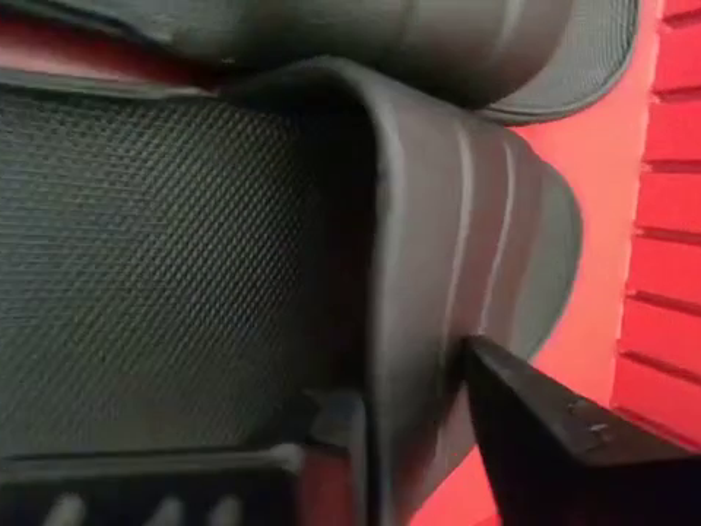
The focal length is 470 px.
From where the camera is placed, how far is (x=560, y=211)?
0.518 feet

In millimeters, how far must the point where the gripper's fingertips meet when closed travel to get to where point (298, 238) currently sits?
43

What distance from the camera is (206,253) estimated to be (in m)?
0.116

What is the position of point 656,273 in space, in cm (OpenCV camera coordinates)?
(14.1, 0.5, 20.8)

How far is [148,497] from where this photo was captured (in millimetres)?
36

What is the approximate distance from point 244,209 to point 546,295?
0.359 ft

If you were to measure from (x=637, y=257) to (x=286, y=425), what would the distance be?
0.208 metres

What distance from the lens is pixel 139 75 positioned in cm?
10.4

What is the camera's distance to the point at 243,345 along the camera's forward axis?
124mm

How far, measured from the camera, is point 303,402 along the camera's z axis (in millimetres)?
71

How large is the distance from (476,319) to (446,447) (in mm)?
32

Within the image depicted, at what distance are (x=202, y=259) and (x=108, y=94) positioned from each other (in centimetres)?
4.0

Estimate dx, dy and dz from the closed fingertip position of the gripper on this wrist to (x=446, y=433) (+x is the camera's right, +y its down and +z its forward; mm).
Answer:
(6, 20, 1)

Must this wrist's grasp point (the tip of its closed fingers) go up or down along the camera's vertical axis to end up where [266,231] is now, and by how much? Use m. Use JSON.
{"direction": "up", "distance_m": 0.028}

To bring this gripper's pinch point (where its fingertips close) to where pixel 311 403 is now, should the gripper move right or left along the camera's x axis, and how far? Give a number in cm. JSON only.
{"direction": "left", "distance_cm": 2.3}

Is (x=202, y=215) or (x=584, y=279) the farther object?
(x=584, y=279)

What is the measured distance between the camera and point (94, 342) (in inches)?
4.24

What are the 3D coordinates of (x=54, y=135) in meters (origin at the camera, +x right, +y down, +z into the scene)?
(-0.059, -0.026, 0.098)

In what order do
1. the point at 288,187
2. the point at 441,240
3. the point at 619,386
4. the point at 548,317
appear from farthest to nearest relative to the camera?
the point at 619,386 > the point at 548,317 > the point at 288,187 > the point at 441,240

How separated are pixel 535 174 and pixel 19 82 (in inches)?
4.89

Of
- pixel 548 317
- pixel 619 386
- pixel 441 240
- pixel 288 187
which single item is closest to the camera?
pixel 441 240

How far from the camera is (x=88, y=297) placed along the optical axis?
10.6 cm

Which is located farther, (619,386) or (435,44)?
(619,386)

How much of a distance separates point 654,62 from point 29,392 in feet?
0.825

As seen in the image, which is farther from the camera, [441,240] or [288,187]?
[288,187]

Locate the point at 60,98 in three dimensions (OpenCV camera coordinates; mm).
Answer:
(-58, -33, 97)

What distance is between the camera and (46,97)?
3.79 inches
